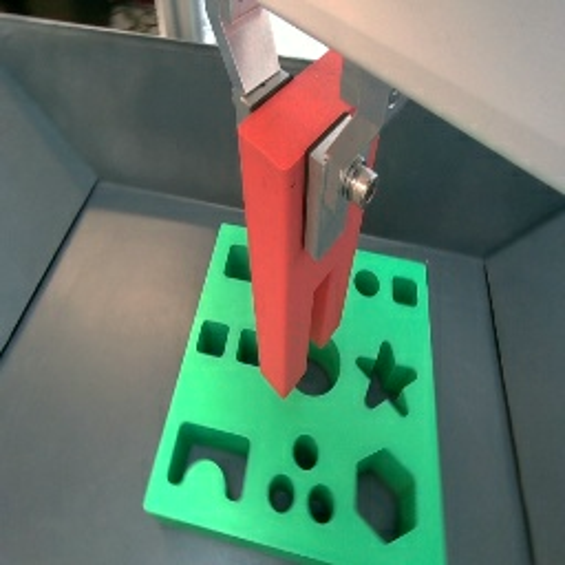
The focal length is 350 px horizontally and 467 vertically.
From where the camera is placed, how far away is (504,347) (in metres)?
0.37

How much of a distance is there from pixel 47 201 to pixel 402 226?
44.9cm

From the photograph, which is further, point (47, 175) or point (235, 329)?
point (47, 175)

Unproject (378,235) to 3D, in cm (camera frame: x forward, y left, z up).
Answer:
(45.1, -13.4, 4.7)

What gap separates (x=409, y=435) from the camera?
0.29 metres

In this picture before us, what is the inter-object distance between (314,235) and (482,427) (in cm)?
31.3

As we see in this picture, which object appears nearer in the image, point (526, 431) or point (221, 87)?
point (526, 431)

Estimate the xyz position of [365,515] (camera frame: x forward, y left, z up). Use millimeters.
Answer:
(302, -79, -154)

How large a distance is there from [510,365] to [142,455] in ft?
1.24

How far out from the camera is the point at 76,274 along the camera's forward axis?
16.31 inches

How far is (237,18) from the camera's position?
0.357 ft

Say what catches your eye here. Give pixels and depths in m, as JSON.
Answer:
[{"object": "board", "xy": [230, 442], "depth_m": 0.304}, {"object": "red block", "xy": [294, 221], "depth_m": 0.126}]

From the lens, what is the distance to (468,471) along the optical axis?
1.063ft

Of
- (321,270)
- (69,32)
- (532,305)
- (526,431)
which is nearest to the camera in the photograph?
(321,270)

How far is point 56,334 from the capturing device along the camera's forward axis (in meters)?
0.38

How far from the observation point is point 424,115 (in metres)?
0.37

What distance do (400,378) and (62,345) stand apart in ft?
1.17

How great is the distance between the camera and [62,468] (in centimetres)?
31.8
